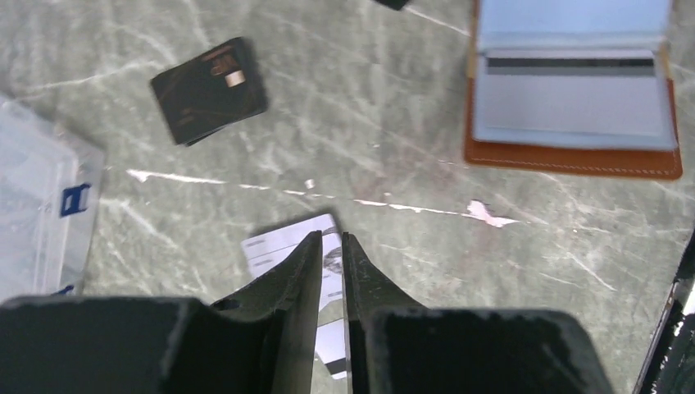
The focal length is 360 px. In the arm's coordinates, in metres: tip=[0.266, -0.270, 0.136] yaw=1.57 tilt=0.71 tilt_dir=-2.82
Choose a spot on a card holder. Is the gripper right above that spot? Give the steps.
Card holder: pixel (650, 164)
Where the gripper would land: (381, 187)
Gap right in the image: about 0.142 m
Gap up in the image: about 0.029 m
Image right, in the arm's axes = (cos(yaw), sin(yaw)) = (cos(1.57), sin(1.57)) = (0.001, 1.000)
Image up, in the arm's axes = (-sin(yaw), cos(yaw)) = (-1.000, 0.001)
Move = gap right * image right + gap up * image up = 0.142 * (0.001, 1.000) + 0.029 * (-1.000, 0.001) = (-0.029, 0.142) m
Goal = tip + move = (0.266, -0.270) + (-0.029, 0.142) = (0.237, -0.128) m
Distance to move = sqrt((-0.029)^2 + 0.142^2) = 0.145 m
Lined up (within 0.02 m)? 0.145 >= 0.02, so no
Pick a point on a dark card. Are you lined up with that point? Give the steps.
Dark card: pixel (208, 92)
Where the gripper would land: (381, 187)
Gap right in the image: about -0.134 m
Gap up in the image: about 0.069 m
Image right, in the arm's axes = (cos(yaw), sin(yaw)) = (cos(1.57), sin(1.57)) = (0.001, 1.000)
Image up, in the arm's axes = (-sin(yaw), cos(yaw)) = (-1.000, 0.001)
Move = gap right * image right + gap up * image up = -0.134 * (0.001, 1.000) + 0.069 * (-1.000, 0.001) = (-0.069, -0.134) m
Goal = tip + move = (0.266, -0.270) + (-0.069, -0.134) = (0.197, -0.404) m
Distance to move = sqrt((-0.069)^2 + (-0.134)^2) = 0.151 m
Lined up (within 0.02 m)? 0.151 >= 0.02, so no
